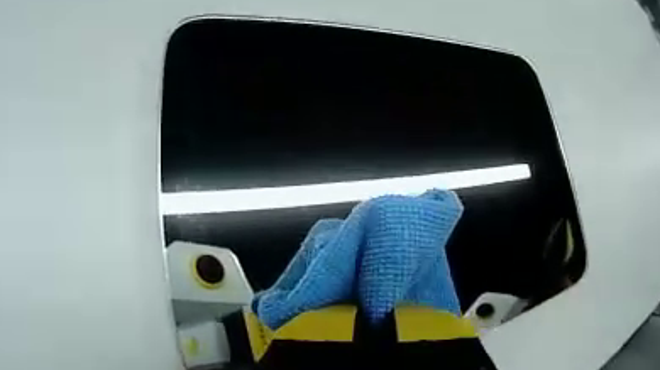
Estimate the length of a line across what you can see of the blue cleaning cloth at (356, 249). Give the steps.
Actual size ≈ 3.6 cm
Endpoints: (352, 210), (363, 313)
Apparent size = sqrt((363 - 352)^2 + (313 - 210)^2) = 104 px
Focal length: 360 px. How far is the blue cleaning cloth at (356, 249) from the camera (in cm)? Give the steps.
Distance = focal length * actual size / apparent size = 360 * 3.6 / 104 = 12.5 cm
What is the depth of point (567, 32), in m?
0.30
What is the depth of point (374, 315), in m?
0.11
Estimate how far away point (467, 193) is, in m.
0.17
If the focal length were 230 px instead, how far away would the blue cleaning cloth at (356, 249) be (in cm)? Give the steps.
Distance = focal length * actual size / apparent size = 230 * 3.6 / 104 = 8.0 cm
